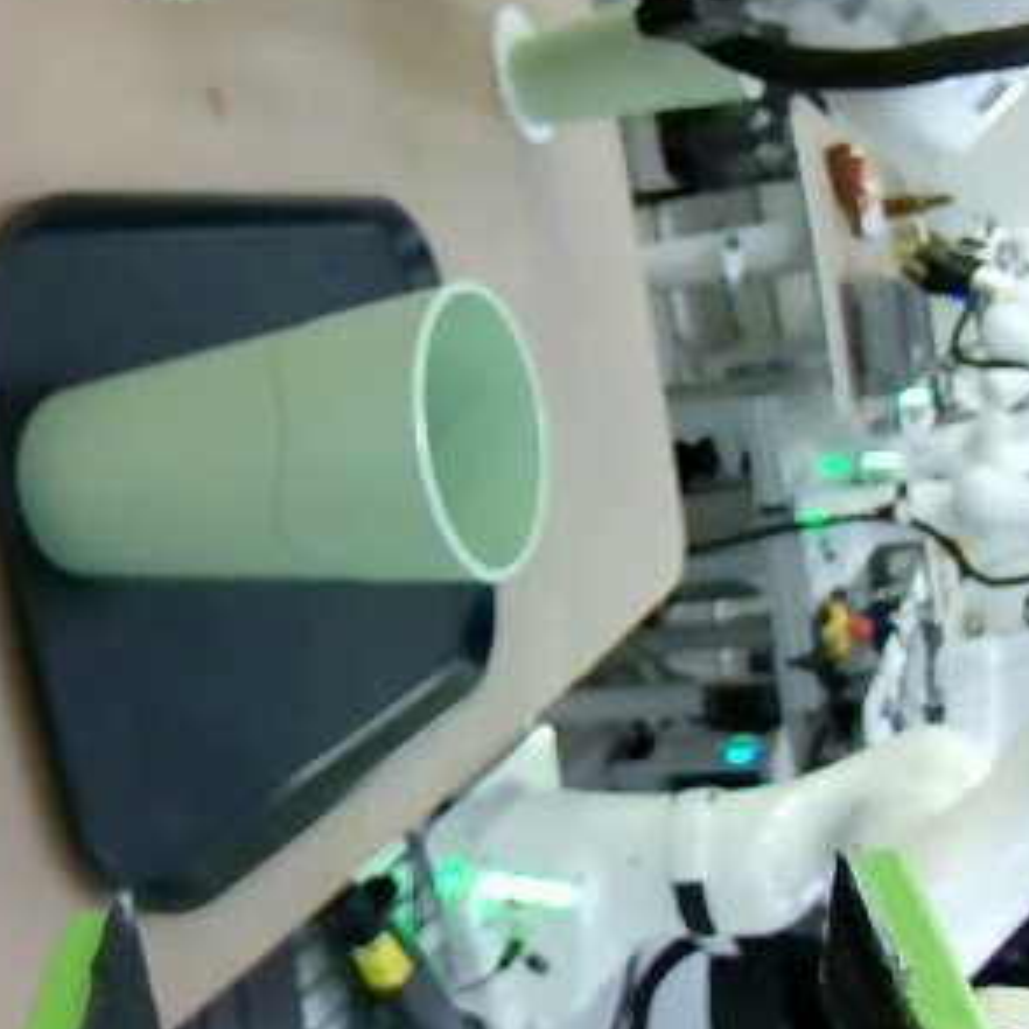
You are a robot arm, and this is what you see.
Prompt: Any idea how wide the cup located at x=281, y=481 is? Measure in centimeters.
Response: In reality, the cup located at x=281, y=481 is 7.3 cm wide.

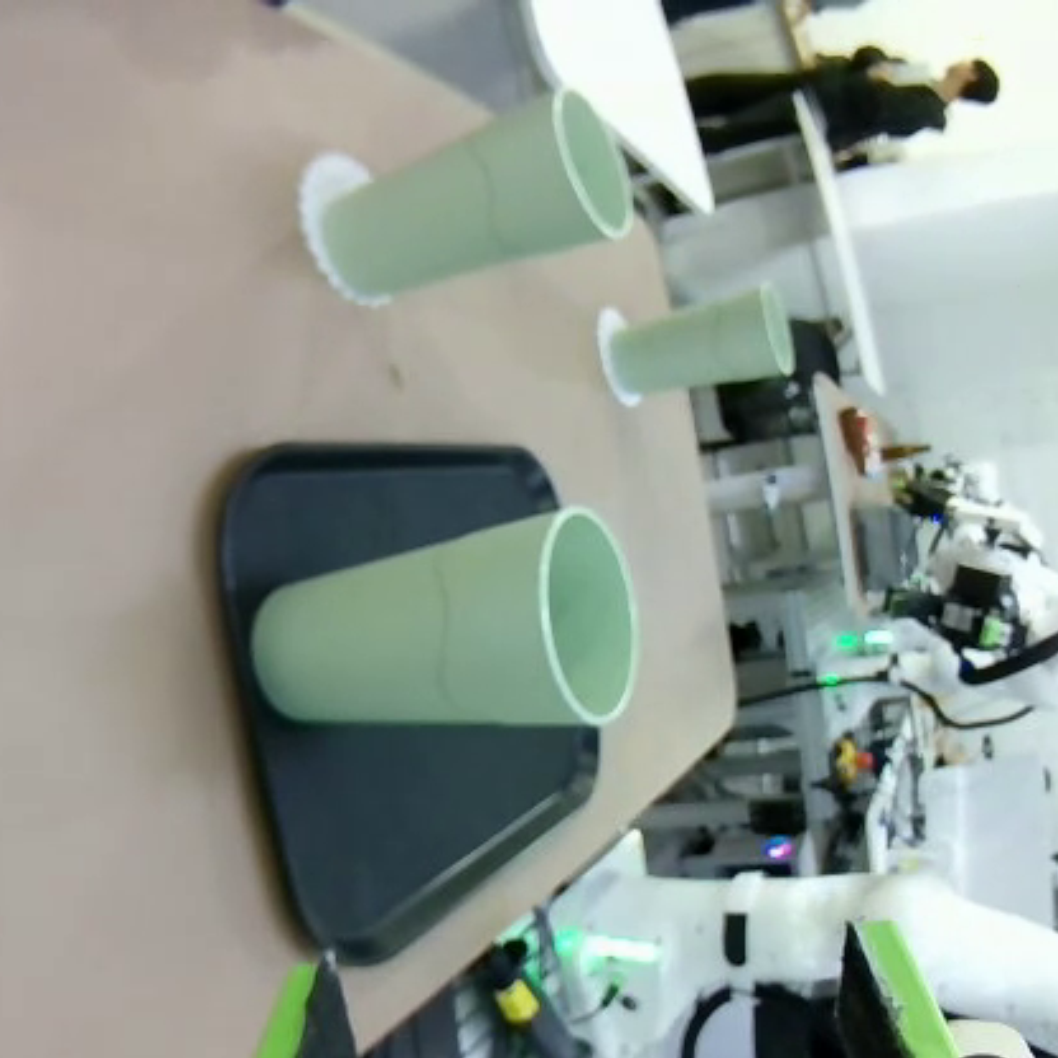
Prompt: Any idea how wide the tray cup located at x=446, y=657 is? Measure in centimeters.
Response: In reality, the tray cup located at x=446, y=657 is 7.3 cm wide.

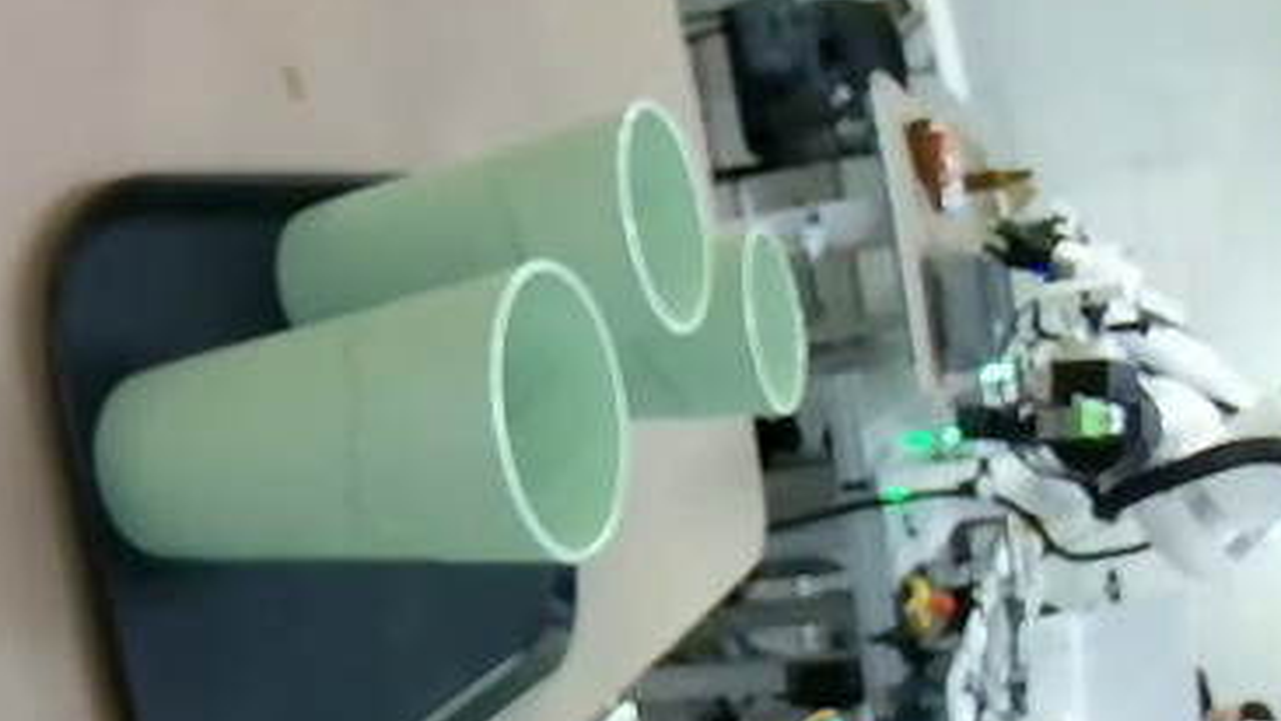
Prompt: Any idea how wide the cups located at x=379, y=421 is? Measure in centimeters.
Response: In reality, the cups located at x=379, y=421 is 7.3 cm wide.

